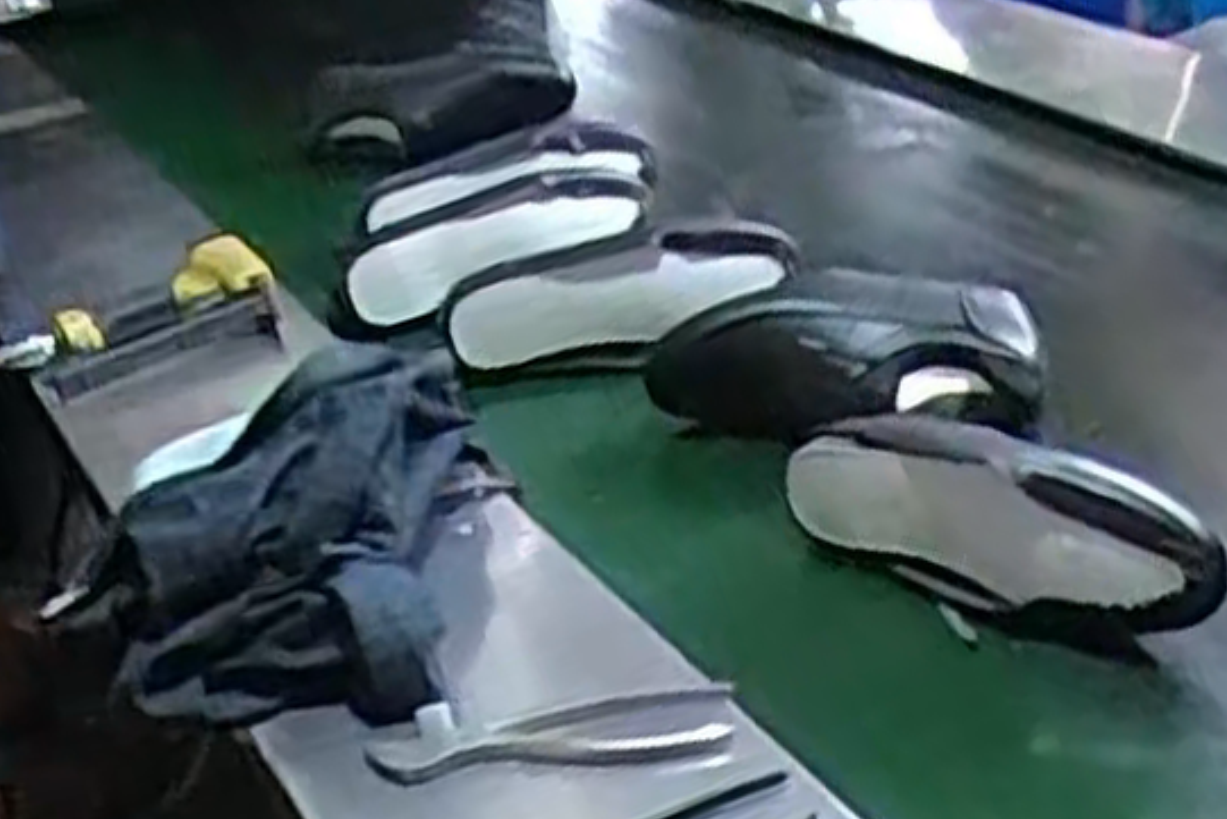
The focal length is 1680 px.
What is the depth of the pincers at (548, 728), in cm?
89.9
